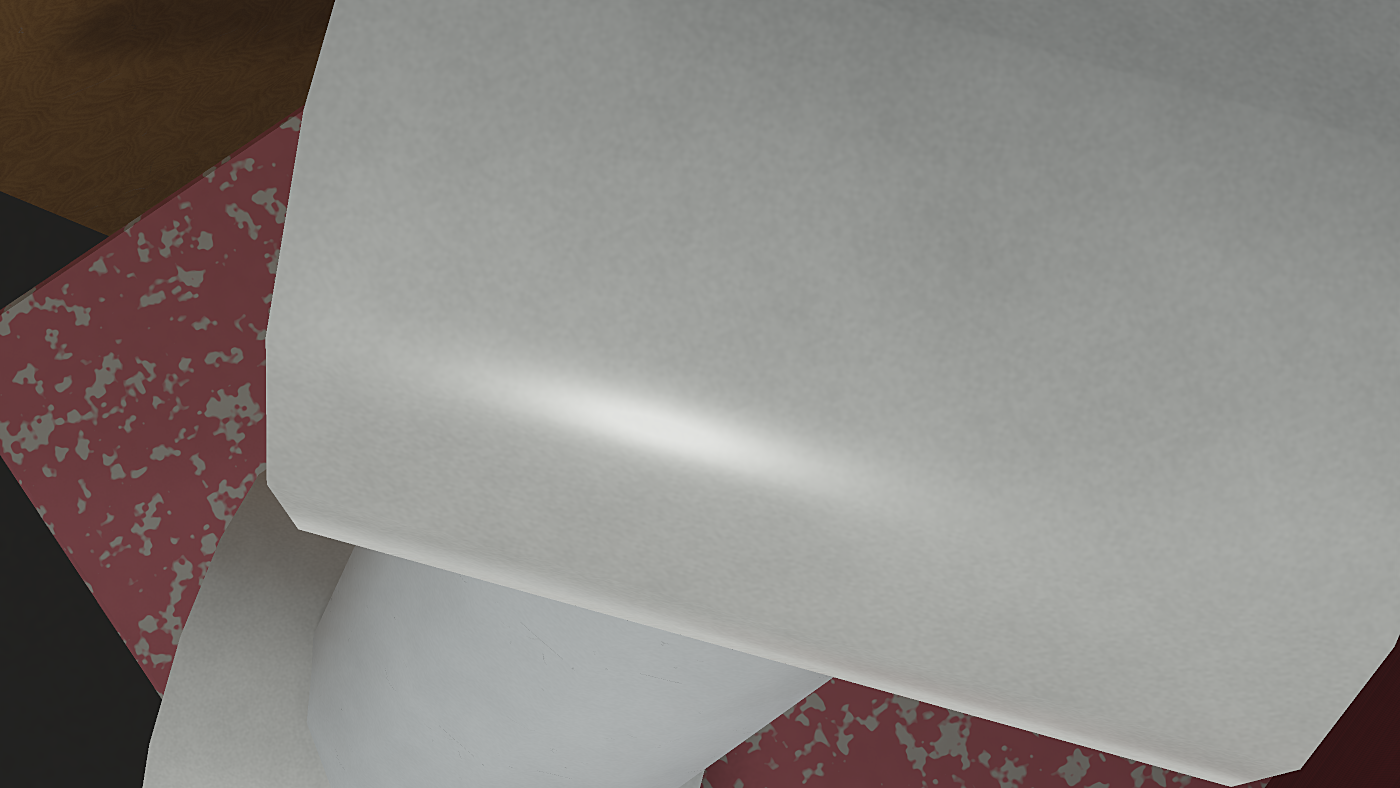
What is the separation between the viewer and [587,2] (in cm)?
18.4

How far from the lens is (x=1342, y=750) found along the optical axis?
58.0 centimetres

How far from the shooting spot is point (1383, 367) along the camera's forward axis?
7.14 inches

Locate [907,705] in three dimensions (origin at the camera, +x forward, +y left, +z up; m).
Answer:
(0.621, -0.065, -0.098)

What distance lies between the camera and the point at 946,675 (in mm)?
210

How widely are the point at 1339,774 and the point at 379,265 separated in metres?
0.46

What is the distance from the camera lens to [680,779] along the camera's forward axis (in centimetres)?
34.0

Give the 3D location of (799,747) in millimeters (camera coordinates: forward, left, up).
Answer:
(620, -31, -111)

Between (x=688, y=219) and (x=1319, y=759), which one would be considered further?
(x=1319, y=759)

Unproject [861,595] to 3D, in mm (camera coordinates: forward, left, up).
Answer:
(202, -17, -21)

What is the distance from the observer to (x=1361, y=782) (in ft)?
1.81

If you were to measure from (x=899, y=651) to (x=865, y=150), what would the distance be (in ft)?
0.18

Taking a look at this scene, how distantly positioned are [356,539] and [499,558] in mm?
22

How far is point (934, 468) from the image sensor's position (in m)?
0.19

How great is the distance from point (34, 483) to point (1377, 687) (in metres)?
0.42

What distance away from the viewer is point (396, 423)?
19.8 centimetres

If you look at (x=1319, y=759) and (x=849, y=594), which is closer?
(x=849, y=594)

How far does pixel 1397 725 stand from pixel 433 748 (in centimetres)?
32.3

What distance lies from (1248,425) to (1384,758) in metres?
0.40

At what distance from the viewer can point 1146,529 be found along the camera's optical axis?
189 millimetres

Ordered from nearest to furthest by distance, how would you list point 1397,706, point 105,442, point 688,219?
point 688,219
point 1397,706
point 105,442

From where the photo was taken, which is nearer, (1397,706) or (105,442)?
(1397,706)

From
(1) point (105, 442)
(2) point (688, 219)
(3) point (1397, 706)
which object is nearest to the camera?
(2) point (688, 219)
